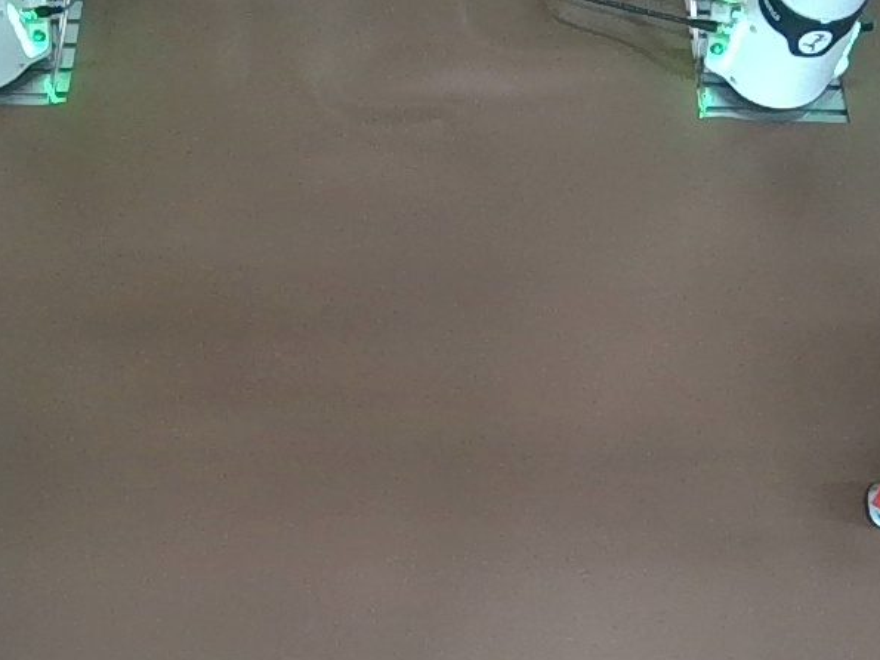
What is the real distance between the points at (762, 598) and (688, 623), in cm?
8.9
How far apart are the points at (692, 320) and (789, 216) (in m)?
0.194
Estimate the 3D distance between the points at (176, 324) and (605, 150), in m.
0.584
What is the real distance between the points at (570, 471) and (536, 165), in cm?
40.0
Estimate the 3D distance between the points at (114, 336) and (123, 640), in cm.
35.7
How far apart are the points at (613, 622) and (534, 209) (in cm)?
51.1
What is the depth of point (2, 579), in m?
1.051
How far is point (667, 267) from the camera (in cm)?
117.5
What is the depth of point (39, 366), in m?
1.133
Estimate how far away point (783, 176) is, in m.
1.213
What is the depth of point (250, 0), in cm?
128.6
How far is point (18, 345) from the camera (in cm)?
114.3
